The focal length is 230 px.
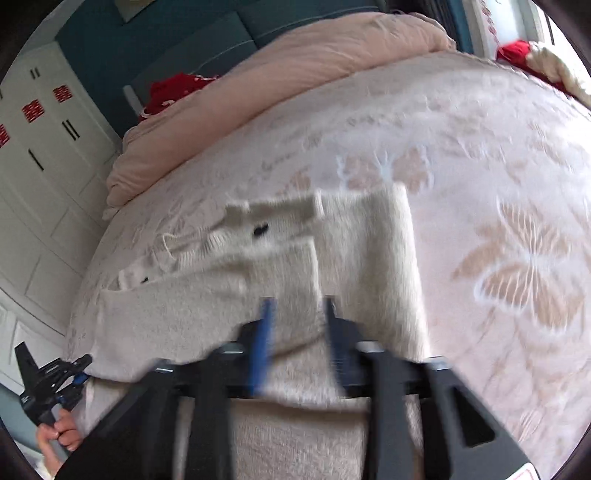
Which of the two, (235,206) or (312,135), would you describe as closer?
(235,206)

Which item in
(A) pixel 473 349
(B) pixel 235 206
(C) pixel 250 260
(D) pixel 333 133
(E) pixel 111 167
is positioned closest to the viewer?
(A) pixel 473 349

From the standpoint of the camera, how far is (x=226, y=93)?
596 millimetres

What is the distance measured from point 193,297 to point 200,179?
1.128 ft

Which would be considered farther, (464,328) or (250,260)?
(250,260)

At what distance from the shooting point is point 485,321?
5.13 inches

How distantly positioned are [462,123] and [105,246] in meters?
1.010

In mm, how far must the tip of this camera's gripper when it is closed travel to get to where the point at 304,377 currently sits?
76

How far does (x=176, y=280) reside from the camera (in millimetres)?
284

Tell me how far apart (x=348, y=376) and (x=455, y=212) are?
214 millimetres

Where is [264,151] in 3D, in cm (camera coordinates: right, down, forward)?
(-6.7, -20.0, 44.3)

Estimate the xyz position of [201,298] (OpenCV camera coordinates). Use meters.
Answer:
(-0.112, 0.059, 0.249)

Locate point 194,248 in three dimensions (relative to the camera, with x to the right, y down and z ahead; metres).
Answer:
(-0.155, 0.001, 0.325)

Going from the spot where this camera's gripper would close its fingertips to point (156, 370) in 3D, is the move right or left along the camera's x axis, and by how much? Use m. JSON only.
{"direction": "left", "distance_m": 0.052}

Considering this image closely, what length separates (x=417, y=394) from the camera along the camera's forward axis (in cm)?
6.3

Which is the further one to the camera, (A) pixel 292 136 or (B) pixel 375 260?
(A) pixel 292 136

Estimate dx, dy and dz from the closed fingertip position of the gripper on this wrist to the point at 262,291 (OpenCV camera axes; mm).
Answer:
(-36, 8, 101)

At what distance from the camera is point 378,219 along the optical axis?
0.710ft

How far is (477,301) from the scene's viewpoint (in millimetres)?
143

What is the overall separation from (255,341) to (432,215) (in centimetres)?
21.2

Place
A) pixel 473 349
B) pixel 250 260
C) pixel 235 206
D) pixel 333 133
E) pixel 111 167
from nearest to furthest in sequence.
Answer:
pixel 473 349 → pixel 250 260 → pixel 235 206 → pixel 333 133 → pixel 111 167

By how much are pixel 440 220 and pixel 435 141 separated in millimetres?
164

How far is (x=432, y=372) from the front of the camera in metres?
0.062

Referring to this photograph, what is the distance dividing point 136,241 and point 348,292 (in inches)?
20.16

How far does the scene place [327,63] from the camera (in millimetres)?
610

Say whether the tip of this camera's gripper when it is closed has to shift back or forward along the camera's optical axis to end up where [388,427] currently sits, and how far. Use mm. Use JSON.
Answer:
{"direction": "back", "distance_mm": 86}

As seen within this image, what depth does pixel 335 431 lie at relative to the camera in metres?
0.131
